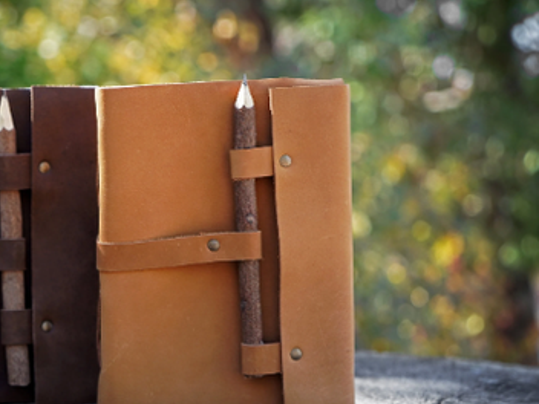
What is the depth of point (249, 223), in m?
0.90
